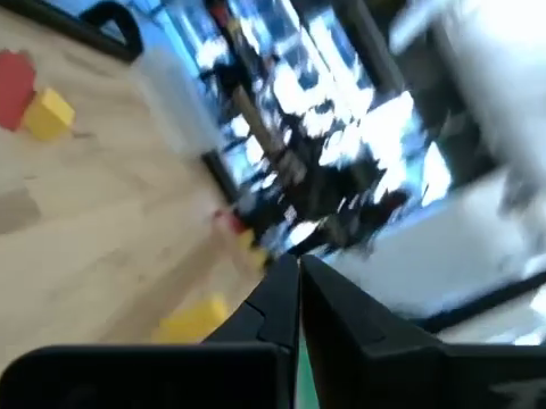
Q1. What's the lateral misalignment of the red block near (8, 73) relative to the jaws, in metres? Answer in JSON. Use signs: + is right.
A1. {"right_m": -0.220}

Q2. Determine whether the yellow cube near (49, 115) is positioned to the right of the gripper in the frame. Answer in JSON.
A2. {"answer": false}

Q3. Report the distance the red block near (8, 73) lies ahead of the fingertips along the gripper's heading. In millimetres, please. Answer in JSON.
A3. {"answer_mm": 221}

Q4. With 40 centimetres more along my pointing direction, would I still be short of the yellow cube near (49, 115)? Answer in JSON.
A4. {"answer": false}

